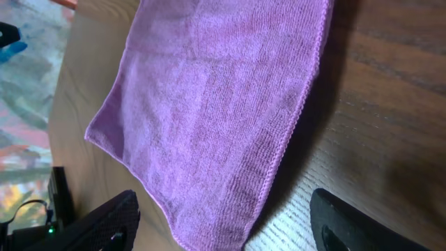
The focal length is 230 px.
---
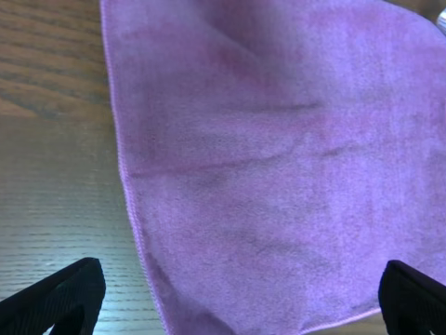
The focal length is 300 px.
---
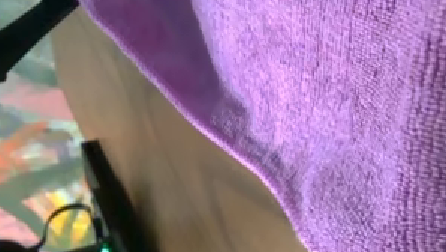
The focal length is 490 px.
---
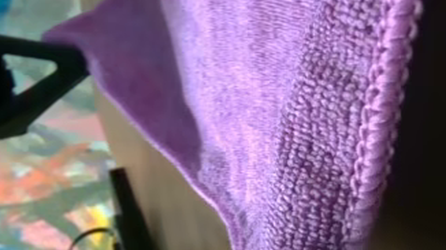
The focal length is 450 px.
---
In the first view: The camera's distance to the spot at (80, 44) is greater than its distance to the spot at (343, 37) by 46.6 cm.
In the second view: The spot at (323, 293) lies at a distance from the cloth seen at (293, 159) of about 11.9 cm.
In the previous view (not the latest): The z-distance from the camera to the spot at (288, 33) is 16.4 cm.
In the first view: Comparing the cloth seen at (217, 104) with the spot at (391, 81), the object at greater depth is the cloth seen at (217, 104).
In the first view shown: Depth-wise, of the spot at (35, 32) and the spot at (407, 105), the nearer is the spot at (407, 105).
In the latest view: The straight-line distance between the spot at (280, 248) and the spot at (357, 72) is 3.6 cm.
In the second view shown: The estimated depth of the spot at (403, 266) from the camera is 8.3 cm.
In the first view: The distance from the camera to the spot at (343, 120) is 12.5 cm.
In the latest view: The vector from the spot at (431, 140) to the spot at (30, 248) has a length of 153.9 cm.
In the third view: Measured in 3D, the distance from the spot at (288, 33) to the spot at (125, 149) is 33.0 cm.
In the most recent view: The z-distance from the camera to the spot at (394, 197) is 9.5 cm.
